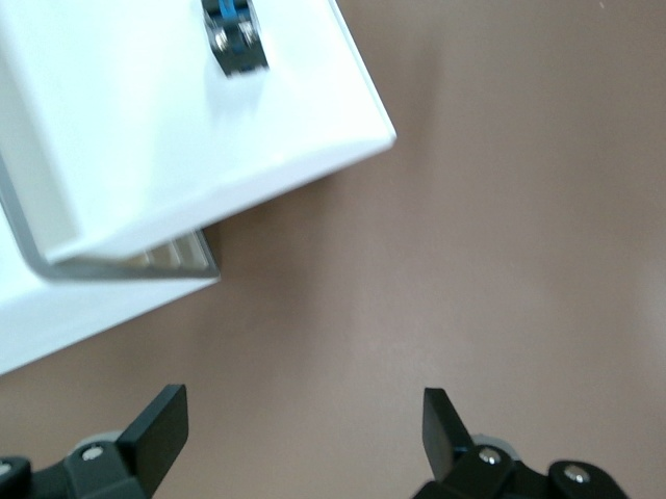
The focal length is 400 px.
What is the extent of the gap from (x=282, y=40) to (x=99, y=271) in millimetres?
194

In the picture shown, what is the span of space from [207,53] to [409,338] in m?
0.34

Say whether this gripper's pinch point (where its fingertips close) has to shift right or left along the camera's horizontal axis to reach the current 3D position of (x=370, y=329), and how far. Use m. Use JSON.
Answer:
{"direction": "right", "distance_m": 0.051}

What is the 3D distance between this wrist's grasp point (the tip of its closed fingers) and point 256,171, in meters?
0.14

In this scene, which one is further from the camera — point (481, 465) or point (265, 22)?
point (265, 22)

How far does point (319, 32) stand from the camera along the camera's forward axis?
0.27 m

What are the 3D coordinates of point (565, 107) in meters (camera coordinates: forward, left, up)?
(0.465, -0.268, 0.168)

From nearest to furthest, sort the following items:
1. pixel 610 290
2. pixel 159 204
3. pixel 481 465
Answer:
1. pixel 481 465
2. pixel 159 204
3. pixel 610 290

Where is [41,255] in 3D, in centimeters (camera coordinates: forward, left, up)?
(22.0, 16.3, -0.2)

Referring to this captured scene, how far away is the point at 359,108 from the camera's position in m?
0.27

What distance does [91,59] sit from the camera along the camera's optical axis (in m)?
0.28

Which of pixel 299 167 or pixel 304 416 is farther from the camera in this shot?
pixel 304 416

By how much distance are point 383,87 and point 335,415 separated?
385 millimetres

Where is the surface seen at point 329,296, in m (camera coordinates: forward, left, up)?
(0.464, 0.007, -0.053)

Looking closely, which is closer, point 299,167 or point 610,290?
point 299,167

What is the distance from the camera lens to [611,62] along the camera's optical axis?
46.6 cm

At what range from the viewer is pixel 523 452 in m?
0.44

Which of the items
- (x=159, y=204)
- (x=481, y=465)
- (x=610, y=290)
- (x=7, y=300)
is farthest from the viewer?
(x=610, y=290)

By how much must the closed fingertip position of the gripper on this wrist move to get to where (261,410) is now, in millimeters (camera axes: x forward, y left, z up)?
(295, 74, -122)

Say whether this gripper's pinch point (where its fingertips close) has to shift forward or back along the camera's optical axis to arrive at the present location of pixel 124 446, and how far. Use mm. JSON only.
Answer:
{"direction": "back", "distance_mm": 51}

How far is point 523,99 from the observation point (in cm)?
46.8

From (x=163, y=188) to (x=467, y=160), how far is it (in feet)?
1.11

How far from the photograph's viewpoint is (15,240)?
21.1 centimetres

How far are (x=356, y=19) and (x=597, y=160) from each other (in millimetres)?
330

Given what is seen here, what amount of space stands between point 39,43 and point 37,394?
1.308 ft

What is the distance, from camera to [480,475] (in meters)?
0.10

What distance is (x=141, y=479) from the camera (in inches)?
4.49
